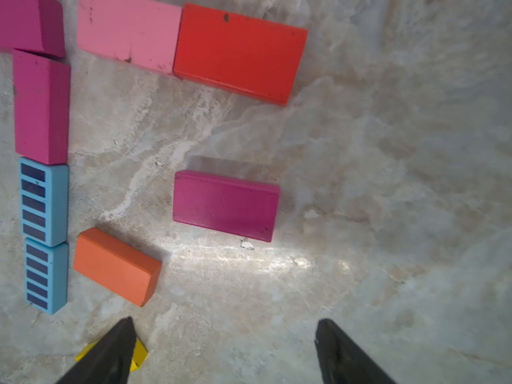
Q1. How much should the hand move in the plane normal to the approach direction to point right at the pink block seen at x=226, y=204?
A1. The sideways and vertical offset from the gripper's axis to the pink block seen at x=226, y=204 is 0.1in left and 1.1in up.

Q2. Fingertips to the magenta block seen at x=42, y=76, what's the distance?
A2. The separation between the fingertips and the magenta block seen at x=42, y=76 measures 6.9in.

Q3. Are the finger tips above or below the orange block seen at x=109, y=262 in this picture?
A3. The finger tips appear below the orange block seen at x=109, y=262 in the picture.

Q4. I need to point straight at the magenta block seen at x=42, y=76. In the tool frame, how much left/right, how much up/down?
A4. To line the gripper up with the magenta block seen at x=42, y=76 in its own frame, it should move 4.6in left and 3.6in up.

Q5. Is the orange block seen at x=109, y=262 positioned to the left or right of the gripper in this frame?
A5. To reach the orange block seen at x=109, y=262, the hand has to go left.

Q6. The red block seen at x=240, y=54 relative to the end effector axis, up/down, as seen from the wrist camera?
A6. To bring the jaws onto the red block seen at x=240, y=54 vertically in the wrist view, the gripper should travel 3.9in up.

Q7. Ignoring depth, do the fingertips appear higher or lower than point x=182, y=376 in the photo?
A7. The fingertips are higher in the photo.

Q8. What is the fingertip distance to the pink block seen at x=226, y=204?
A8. Distance from the fingertips to the pink block seen at x=226, y=204: 2.4in.

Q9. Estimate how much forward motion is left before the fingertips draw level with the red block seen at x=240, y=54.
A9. The fingertips would come level with the red block seen at x=240, y=54 after a forward move of 2.6in.

